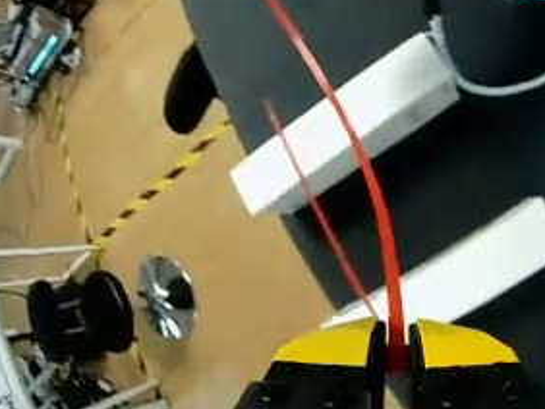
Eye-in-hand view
> What's the as-the-crow-flies distance from the point at (542, 303) to the point at (544, 134) (cm)?
21.9 centimeters
> What depth does the camera see the point at (86, 222) at (cm)?
209.8 centimeters
> What distance is the point at (538, 296) from the camera at (cm)?
42.1 centimeters
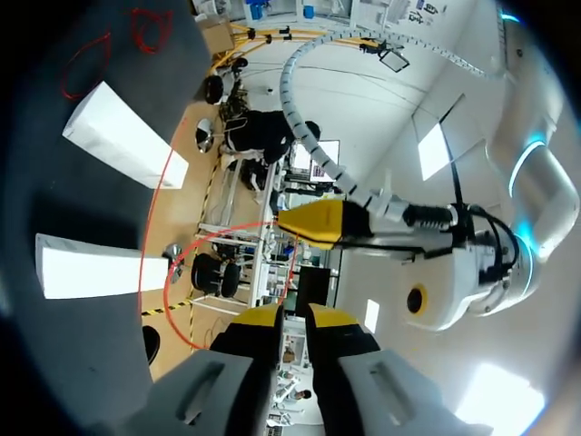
> What's the as-the-crow-flies distance from the point at (276, 69) to the point at (247, 149) (cm)?
133.3 centimeters
> What depth does the camera see the point at (247, 149) at (cm)?
160.7 centimeters
> What distance is the point at (276, 69) from the camera at (cm)?
186.8 centimeters
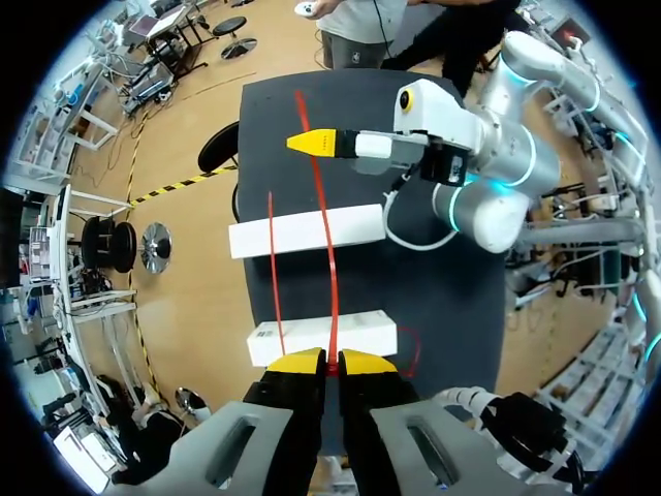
> What's the as-the-crow-flies distance from the point at (379, 198) to the point at (234, 182) (cm)?
110.8 centimeters
> What depth does the camera see the point at (182, 160) at (cm)?
122.6 centimeters
> What distance is the point at (205, 225) from the camera at (cm)?
123.1 centimeters
